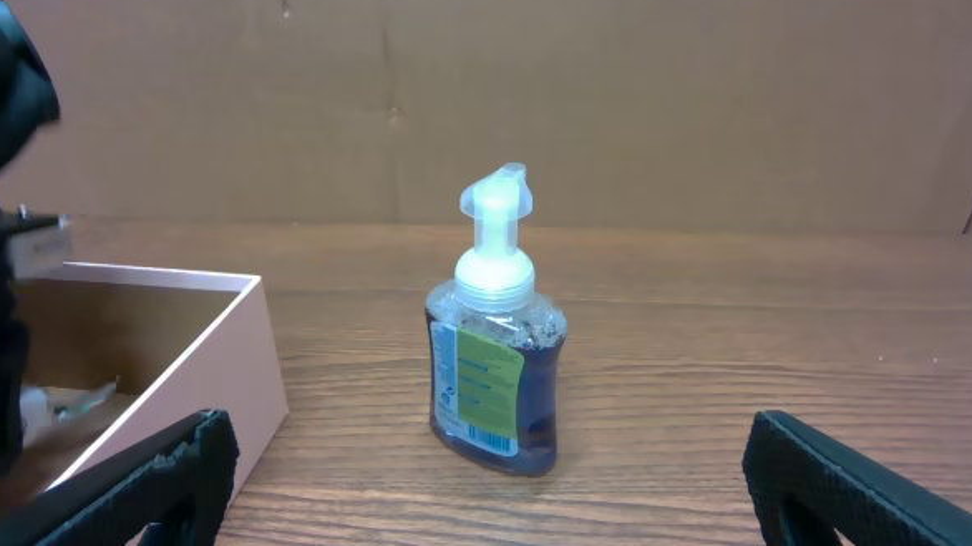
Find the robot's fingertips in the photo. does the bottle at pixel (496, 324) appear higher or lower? higher
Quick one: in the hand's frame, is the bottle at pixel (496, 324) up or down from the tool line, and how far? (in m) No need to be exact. 0.08 meters down
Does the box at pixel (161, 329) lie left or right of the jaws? left
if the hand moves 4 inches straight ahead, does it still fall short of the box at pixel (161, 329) yes
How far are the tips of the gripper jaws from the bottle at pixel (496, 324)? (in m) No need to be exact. about 0.18 meters
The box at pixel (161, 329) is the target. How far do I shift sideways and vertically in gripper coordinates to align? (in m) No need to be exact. 0.20 meters left, 0.12 meters down
